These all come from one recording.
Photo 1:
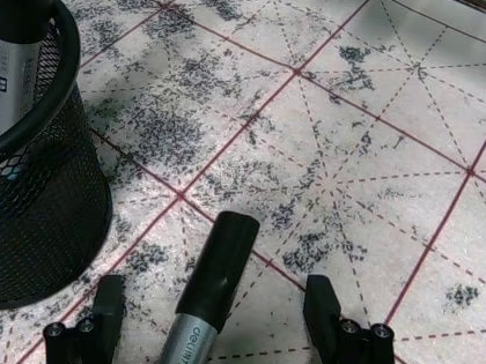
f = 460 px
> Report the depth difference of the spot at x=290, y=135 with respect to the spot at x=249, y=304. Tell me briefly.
Depth difference is 1.7 inches.
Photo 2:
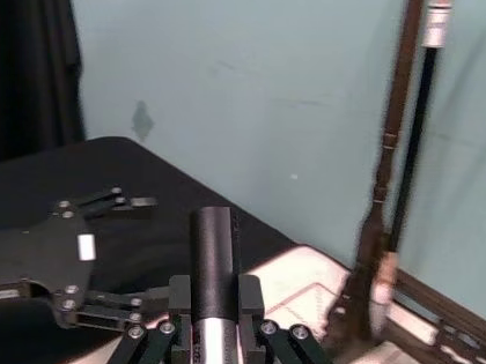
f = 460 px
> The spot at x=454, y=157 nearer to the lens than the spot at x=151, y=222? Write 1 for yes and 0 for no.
1
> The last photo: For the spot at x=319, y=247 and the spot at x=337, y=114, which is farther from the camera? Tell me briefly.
Farther: the spot at x=319, y=247
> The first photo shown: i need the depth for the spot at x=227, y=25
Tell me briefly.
The camera is 10.5 inches from the spot at x=227, y=25.
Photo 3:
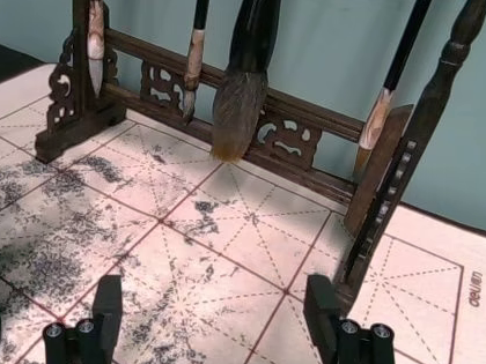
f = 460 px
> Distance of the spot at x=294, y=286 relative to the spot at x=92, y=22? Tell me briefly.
That's roughly 8.8 inches.
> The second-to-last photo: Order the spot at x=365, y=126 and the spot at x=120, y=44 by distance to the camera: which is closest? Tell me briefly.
The spot at x=365, y=126, by the look of it.
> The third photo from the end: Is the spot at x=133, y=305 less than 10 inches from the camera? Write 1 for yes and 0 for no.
1
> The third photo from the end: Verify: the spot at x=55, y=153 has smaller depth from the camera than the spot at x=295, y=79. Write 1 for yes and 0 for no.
1
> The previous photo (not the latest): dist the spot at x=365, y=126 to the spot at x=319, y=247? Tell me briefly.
6.1 inches
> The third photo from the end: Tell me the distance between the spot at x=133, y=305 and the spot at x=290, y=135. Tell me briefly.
Around 4.3 inches.
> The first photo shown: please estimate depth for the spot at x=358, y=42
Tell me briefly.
I'd estimate 10.5 inches.
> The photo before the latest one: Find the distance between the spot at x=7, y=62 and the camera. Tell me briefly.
I'd say 31.4 inches.
